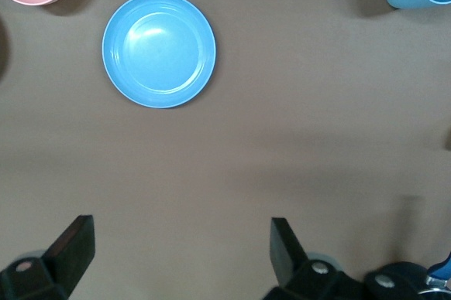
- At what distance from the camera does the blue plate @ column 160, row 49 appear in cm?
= 53.8
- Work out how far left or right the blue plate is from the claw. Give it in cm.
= 6.6 left
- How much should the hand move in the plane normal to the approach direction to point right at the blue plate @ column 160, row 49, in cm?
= 6.6 left, 13.4 up
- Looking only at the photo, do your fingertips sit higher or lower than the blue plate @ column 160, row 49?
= lower
